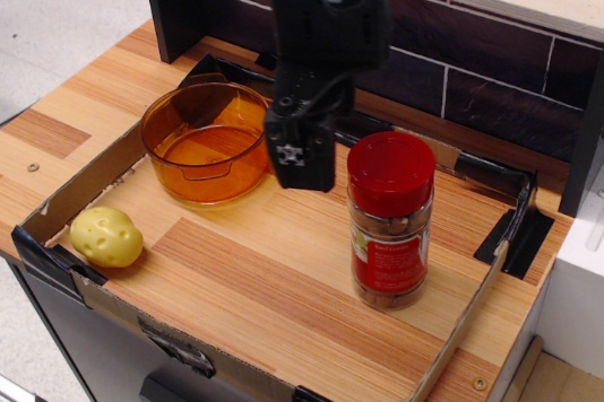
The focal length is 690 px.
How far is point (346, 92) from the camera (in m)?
0.357
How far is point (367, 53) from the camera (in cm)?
28.7
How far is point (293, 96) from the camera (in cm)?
27.7
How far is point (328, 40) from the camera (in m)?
0.285
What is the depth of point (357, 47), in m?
0.286
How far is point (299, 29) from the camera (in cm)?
28.4
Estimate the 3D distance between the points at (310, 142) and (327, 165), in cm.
1.6
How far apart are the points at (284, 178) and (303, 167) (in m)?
0.010
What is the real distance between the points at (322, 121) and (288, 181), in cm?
4.7
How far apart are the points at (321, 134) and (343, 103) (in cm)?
7.9
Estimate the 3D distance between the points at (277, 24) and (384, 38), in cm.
4.4
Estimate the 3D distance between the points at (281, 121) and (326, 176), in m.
0.037
